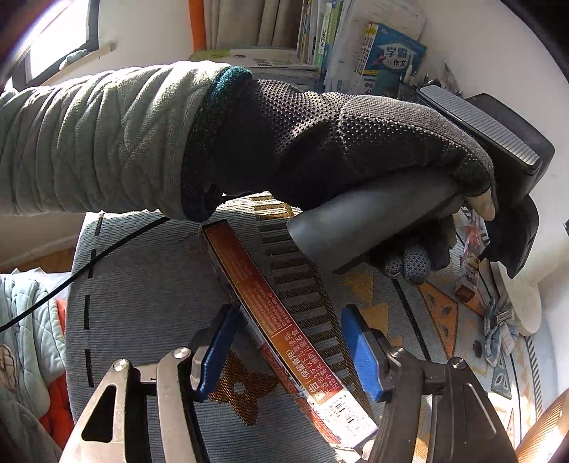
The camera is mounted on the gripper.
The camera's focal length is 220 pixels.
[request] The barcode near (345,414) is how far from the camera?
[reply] 8.0 cm
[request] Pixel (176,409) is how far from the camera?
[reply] 4.4 cm
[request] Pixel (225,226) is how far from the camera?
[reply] 13.4 cm
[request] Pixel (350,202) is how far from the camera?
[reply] 7.3 cm
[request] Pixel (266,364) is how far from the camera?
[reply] 11.0 cm
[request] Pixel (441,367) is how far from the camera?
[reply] 6.2 cm
